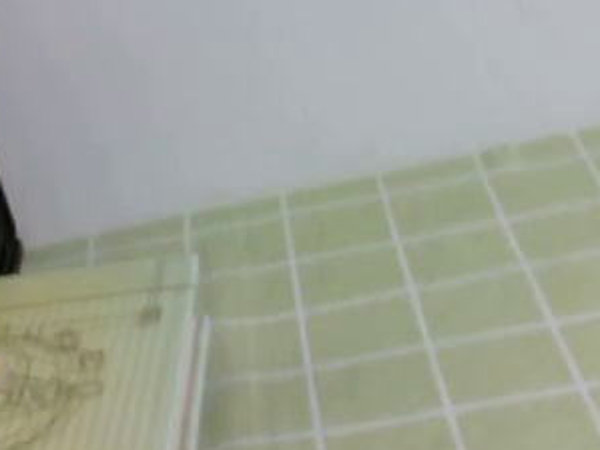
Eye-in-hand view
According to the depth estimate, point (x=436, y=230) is 0.571 meters from the camera.
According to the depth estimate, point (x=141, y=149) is 0.601 meters from the camera.
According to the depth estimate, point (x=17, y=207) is 0.608 meters from the camera.
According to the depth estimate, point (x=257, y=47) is 0.581 meters from the camera.
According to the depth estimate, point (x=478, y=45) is 0.594 meters from the camera.
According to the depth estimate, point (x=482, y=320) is 0.509 meters from the camera.
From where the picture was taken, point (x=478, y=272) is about 0.538 meters away.
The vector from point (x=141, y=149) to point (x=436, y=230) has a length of 0.151 meters.
